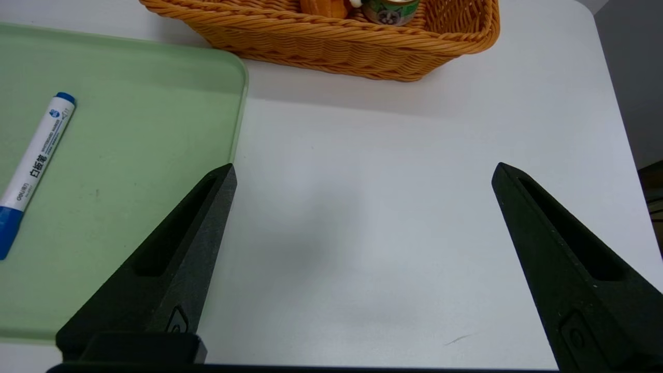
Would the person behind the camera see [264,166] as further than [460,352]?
Yes

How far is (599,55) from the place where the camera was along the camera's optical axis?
15.86 inches

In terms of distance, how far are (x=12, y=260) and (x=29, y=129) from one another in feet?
0.38

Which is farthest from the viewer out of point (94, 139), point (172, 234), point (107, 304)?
point (94, 139)

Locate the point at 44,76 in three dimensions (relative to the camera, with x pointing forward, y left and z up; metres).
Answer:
(0.313, 0.273, 0.106)

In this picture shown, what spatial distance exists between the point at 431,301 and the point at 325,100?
8.37 inches

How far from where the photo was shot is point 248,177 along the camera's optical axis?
0.30 meters

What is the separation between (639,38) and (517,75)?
329mm

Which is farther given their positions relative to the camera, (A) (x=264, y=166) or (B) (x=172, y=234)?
(A) (x=264, y=166)

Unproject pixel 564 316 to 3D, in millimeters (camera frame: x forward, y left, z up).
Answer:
(78, -54, -30)

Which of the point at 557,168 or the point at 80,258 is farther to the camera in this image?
the point at 557,168

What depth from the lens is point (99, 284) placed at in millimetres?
255

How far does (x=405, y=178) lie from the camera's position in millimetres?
316

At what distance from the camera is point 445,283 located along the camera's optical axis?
0.28 metres

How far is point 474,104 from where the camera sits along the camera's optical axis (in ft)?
1.17

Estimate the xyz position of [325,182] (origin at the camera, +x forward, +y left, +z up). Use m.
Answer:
(0.306, 0.008, 0.006)

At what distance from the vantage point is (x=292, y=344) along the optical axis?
0.26 meters

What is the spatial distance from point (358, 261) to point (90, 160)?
0.25 m

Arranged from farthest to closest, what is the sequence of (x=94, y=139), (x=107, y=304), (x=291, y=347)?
(x=94, y=139)
(x=291, y=347)
(x=107, y=304)

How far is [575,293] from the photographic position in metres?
0.07

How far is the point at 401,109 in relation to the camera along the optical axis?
34.4cm

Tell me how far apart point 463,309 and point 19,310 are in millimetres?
339

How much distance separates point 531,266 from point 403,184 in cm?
22.2
